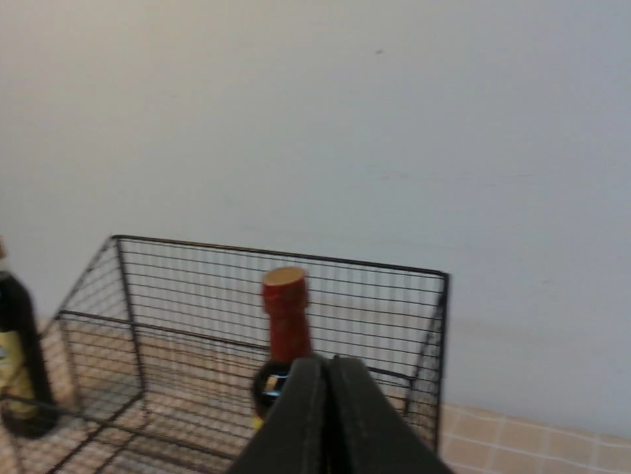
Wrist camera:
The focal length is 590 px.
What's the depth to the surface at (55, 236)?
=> Approximately 95 centimeters.
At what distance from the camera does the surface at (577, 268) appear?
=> Approximately 61 centimeters.
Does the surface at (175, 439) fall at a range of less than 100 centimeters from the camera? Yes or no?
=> Yes.
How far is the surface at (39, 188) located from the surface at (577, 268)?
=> Approximately 76 centimeters.
